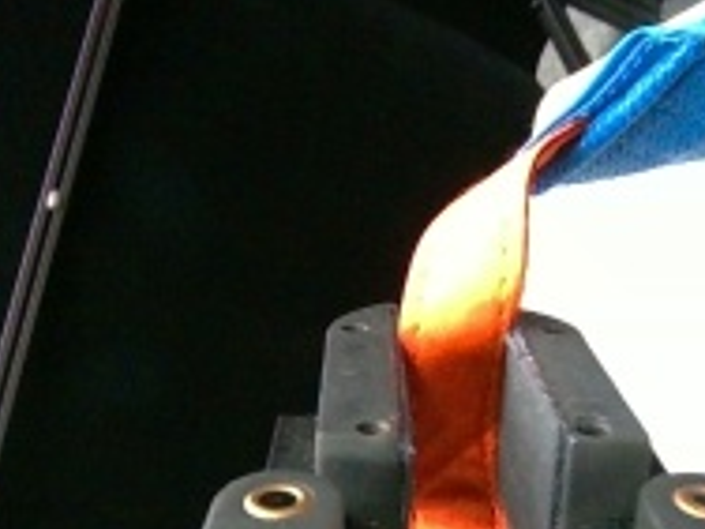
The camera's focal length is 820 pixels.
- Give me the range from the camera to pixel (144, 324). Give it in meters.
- about 1.24 m
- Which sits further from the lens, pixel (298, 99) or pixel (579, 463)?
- pixel (298, 99)
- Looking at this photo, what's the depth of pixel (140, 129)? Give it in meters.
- about 1.28 m
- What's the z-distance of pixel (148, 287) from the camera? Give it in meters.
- about 1.25 m
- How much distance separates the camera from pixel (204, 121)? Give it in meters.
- about 1.32 m
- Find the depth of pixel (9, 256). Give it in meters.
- about 1.17 m
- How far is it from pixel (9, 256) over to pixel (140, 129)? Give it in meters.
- about 0.27 m
